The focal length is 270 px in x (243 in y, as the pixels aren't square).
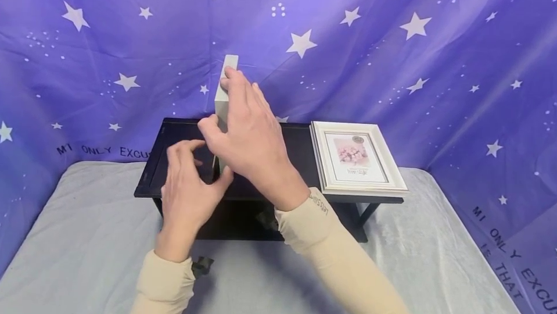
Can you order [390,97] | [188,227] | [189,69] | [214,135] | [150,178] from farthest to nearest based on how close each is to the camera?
[390,97] > [189,69] > [150,178] > [188,227] > [214,135]

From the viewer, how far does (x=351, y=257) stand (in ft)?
1.163

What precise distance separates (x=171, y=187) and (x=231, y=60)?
0.237 metres

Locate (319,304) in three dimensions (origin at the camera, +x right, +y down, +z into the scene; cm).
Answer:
(7.8, 31.3, 52.0)

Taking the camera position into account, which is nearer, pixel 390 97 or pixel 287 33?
pixel 287 33

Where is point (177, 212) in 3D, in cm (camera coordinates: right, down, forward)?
(-14.6, 9.0, 38.1)

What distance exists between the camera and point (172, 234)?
1.230 ft

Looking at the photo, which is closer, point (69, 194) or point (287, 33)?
point (287, 33)

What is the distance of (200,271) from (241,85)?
1.008 feet

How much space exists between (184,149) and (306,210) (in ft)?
0.680

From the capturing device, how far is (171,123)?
1.882 ft

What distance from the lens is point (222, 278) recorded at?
52.4 cm

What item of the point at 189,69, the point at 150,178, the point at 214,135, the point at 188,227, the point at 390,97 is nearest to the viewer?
the point at 214,135

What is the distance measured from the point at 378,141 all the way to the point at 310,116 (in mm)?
161

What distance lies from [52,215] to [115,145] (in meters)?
0.220

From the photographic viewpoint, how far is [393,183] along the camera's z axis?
0.503 metres

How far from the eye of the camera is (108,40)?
455 mm

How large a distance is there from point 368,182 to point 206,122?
0.316 m

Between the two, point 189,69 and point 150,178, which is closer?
point 150,178

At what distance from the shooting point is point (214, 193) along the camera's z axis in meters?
0.398

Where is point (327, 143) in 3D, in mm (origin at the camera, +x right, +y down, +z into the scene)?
(101, -32, 568)

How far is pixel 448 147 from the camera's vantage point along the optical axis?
760 mm

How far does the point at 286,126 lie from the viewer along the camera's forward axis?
0.642m
